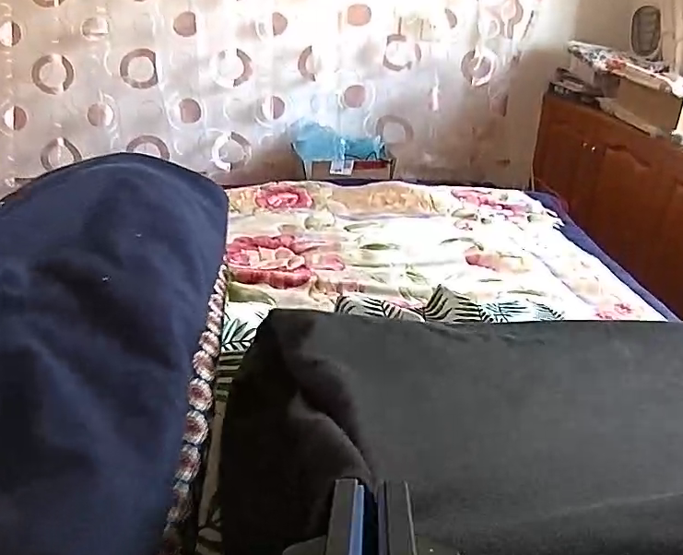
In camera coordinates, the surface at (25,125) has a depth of 5.6 ft.
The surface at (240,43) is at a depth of 5.9 ft.
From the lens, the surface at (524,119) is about 6.9 ft away.
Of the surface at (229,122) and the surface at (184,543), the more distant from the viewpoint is the surface at (229,122).
